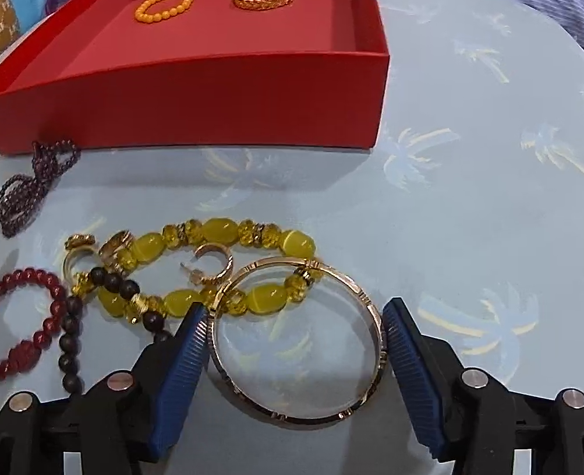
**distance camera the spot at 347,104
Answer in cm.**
Approximately 13.7 centimeters

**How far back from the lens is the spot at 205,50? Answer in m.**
Approximately 0.217 meters

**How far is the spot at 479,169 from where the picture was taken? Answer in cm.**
Approximately 15.3 centimeters

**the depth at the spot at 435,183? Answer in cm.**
Approximately 15.0 centimeters

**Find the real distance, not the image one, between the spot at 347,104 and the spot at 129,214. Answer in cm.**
Approximately 10.6 centimeters

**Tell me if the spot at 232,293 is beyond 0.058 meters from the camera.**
Yep

